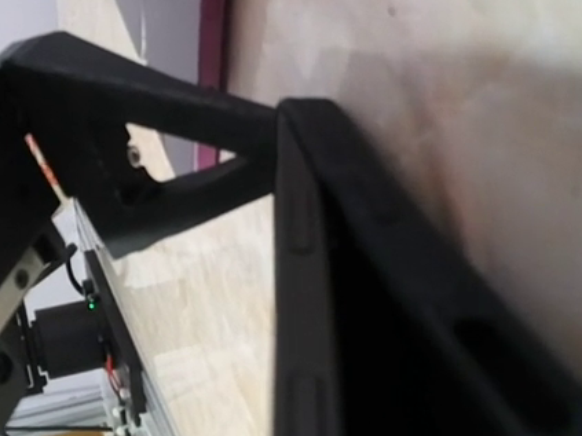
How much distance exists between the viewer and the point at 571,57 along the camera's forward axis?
0.086 meters

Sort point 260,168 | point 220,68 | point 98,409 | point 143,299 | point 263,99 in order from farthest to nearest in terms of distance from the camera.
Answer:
point 98,409
point 143,299
point 220,68
point 263,99
point 260,168

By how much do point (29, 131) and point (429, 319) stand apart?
0.137 metres

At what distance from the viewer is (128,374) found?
20.82 inches

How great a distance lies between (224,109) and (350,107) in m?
0.031

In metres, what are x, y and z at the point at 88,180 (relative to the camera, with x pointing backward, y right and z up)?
(-0.190, -0.056, 0.010)

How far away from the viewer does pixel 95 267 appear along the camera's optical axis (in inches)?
25.43

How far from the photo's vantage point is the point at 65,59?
0.171 meters

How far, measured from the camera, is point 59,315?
590mm

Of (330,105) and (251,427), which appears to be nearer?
(330,105)

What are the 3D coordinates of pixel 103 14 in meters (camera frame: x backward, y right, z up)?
(-0.400, -0.112, 0.121)

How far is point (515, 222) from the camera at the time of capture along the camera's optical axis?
104 millimetres

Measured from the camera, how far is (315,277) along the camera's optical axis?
92 millimetres

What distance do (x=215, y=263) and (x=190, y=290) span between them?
0.184 ft

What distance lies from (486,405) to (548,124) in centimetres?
4.1

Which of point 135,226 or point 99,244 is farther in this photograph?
point 99,244

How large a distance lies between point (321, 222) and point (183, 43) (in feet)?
0.441

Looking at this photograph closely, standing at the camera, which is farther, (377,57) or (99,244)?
(99,244)

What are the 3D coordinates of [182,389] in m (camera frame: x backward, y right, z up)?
(-0.386, -0.061, -0.096)

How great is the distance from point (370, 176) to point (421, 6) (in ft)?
0.099

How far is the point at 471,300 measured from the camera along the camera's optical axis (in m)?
0.088

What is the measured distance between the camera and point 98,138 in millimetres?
183

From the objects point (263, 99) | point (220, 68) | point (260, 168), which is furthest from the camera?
point (220, 68)
